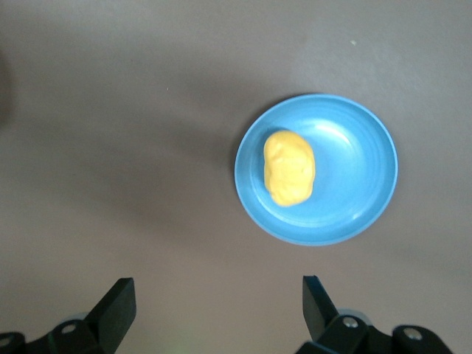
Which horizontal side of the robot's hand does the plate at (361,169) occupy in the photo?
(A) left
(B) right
(B) right

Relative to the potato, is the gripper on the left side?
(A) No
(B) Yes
(B) Yes

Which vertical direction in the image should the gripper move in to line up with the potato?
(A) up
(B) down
(A) up

